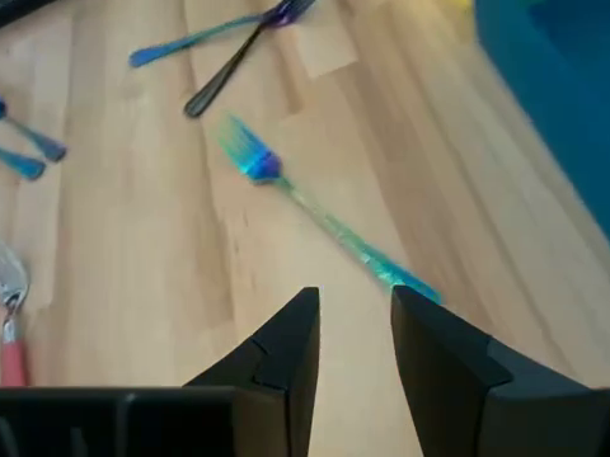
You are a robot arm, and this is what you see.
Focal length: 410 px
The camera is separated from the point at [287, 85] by 32.4 centimetres.
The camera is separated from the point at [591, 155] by 18.5 centimetres.
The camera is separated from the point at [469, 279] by 21.7 centimetres.
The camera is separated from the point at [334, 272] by 24.4 centimetres.
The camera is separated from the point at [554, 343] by 19.2 centimetres.
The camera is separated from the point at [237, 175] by 30.1 centimetres.
